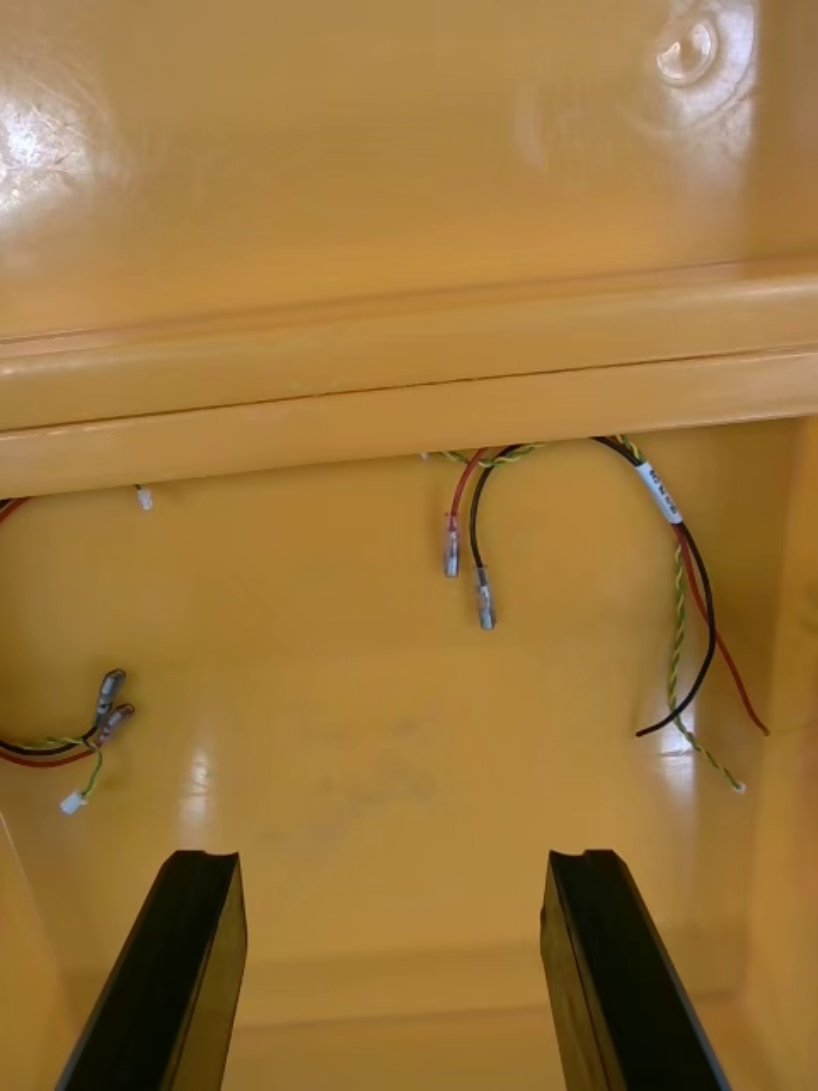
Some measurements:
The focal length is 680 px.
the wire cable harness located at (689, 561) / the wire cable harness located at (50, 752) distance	24 centimetres
